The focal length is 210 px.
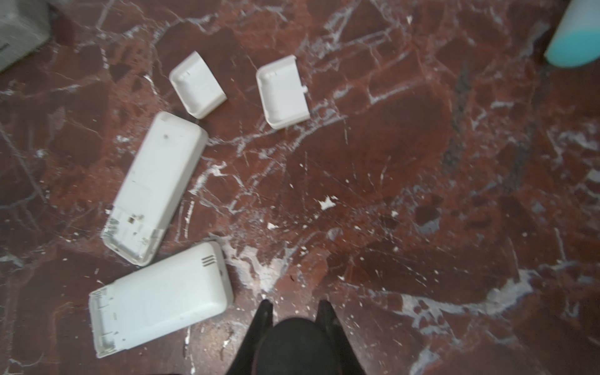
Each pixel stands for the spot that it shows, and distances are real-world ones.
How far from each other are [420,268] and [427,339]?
4.5cm

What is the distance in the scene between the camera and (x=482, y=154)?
0.517 feet

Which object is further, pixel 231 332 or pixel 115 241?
pixel 115 241

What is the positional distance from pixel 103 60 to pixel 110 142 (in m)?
0.098

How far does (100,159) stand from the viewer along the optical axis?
226 millimetres

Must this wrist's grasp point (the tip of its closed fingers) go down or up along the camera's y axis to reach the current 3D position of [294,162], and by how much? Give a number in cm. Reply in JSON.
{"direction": "up", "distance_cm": 7.2}

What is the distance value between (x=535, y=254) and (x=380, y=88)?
15.6 cm

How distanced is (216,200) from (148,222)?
5.9 cm

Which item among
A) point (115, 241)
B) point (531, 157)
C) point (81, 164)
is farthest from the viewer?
point (81, 164)

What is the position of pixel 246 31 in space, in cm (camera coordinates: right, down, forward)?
(-4.7, -15.0, 21.4)

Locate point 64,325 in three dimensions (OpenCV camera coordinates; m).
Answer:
(-0.222, 0.124, 0.205)

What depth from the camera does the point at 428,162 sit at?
164 millimetres

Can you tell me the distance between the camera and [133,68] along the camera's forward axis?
23.6 centimetres

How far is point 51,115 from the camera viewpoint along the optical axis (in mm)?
249

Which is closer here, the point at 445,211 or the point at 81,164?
the point at 445,211

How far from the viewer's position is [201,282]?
16.7 cm

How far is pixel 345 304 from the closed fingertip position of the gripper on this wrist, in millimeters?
84

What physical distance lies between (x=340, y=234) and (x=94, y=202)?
249 millimetres

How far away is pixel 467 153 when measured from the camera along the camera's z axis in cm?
16.0

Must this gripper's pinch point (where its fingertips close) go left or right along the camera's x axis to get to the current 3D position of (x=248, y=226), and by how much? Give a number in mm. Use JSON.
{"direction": "left", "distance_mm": 37}

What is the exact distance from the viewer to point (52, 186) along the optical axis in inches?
9.19

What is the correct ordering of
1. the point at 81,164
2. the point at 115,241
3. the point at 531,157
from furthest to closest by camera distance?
the point at 81,164 > the point at 115,241 > the point at 531,157

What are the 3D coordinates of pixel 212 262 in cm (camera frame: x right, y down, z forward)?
(-6.4, 5.5, 17.0)

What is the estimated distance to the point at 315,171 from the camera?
180mm

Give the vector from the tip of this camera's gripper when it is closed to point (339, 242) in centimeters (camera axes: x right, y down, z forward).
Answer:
(3.9, -1.0, 7.3)

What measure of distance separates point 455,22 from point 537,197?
5.62 inches
